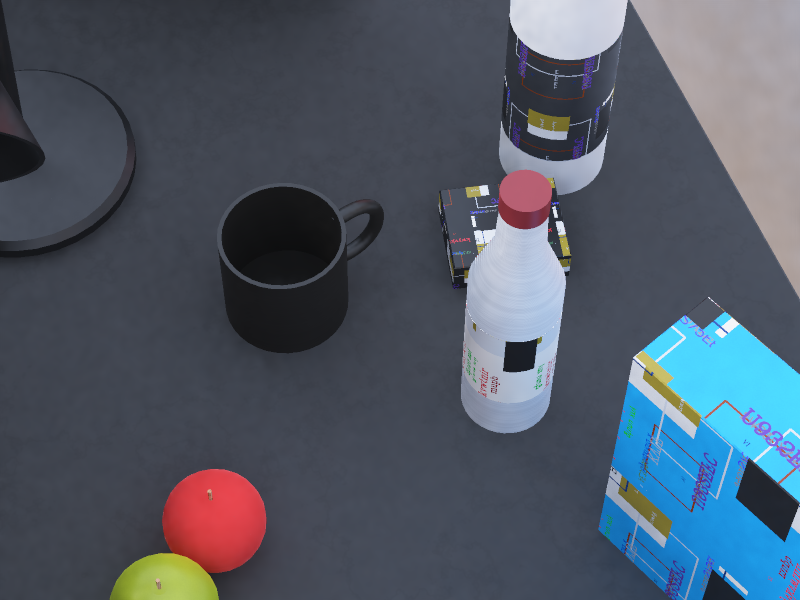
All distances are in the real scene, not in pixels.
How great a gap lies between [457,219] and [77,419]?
293mm

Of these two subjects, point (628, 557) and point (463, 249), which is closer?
point (628, 557)

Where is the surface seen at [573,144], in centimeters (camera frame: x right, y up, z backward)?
(12.0, 10.8, -134.7)

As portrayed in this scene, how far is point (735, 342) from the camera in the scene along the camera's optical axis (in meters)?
1.07

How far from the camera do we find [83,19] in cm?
148.2

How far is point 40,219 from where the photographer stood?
135.9 centimetres

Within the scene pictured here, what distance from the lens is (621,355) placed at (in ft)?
4.34

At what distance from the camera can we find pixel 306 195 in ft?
4.27

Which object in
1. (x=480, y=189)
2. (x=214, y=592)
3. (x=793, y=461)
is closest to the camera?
(x=793, y=461)

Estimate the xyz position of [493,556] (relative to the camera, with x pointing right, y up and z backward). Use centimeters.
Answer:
(6.0, -16.3, -124.0)

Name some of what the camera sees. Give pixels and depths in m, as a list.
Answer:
- bottle (513, 312): 1.169 m

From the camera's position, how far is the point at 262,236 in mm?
1342

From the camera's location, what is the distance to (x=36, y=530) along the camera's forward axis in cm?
124.9

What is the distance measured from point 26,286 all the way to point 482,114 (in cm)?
35.4

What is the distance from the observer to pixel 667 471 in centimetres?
112.1

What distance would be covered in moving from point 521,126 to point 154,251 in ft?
0.89

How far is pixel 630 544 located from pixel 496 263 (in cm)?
20.8

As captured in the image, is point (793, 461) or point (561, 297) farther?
point (561, 297)
